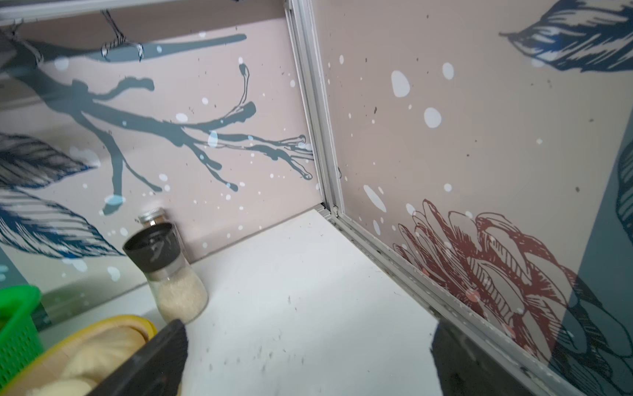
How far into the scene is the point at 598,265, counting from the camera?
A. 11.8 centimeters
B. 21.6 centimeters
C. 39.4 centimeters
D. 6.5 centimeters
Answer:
B
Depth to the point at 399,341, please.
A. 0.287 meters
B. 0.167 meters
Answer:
A
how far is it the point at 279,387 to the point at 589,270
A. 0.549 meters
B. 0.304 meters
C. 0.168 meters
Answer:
B
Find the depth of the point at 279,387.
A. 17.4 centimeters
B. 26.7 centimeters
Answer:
B
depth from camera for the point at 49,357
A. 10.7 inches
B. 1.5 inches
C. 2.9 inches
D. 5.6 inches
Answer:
A
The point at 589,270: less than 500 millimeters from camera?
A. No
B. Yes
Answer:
B
